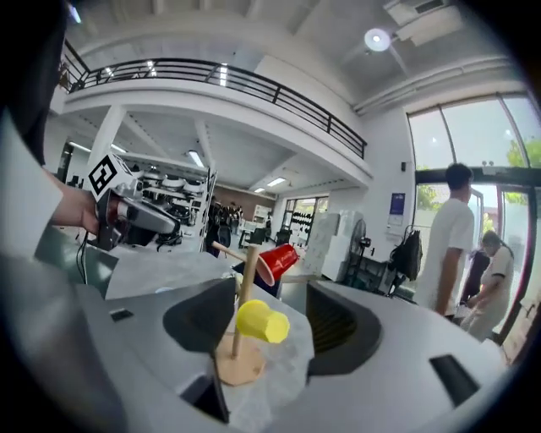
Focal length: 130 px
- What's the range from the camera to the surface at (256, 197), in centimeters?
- 520.2 centimeters.
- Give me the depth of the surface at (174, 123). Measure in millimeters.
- 1992 millimeters.
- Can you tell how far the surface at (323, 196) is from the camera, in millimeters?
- 4392 millimeters.
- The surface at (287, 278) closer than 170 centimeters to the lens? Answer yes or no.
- No.
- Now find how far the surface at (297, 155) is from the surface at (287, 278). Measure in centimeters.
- 270.6 centimeters.
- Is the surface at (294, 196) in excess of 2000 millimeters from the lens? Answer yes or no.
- Yes.
